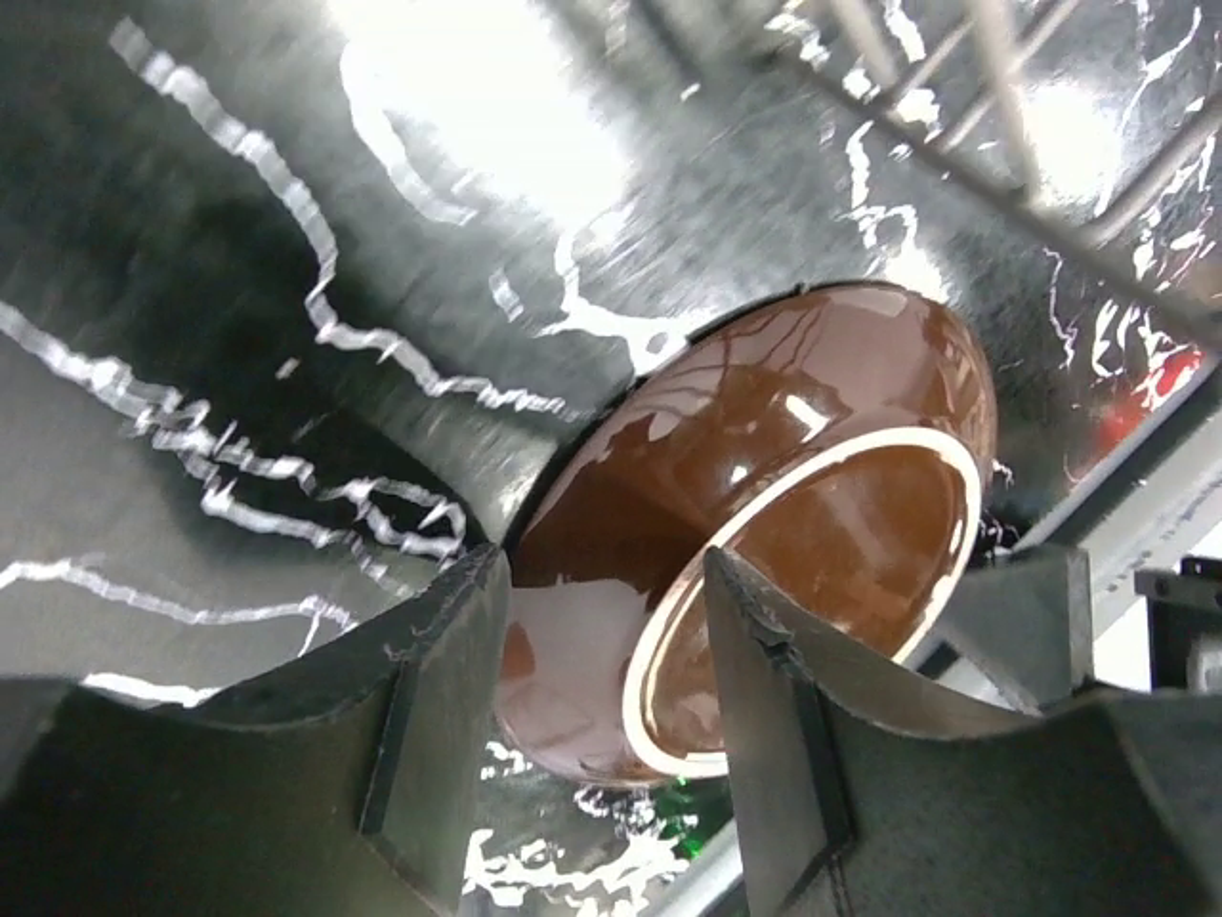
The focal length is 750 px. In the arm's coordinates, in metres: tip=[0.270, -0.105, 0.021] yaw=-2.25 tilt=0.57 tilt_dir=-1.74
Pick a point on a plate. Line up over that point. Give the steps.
Plate: pixel (602, 574)
Spot straight below the gripper: (604, 562)
Offset right in the picture: about -0.002 m
Offset up in the picture: about -0.001 m
Picture right, in the arm's axes = (cos(yaw), sin(yaw)) = (cos(-2.25), sin(-2.25)) = (-0.628, -0.778)
Picture up, in the arm's axes = (-sin(yaw), cos(yaw)) = (0.778, -0.628)
Move = offset right * picture right + offset up * picture up = -0.002 * (-0.628, -0.778) + (-0.001) * (0.778, -0.628) = (0.000, 0.002) m
New position = tip + move = (0.270, -0.105) + (0.000, 0.002) = (0.270, -0.103) m
Distance to move = sqrt(0.000^2 + 0.002^2) = 0.002 m
Already lined up (within 0.02 m)? 0.002 < 0.02, so yes
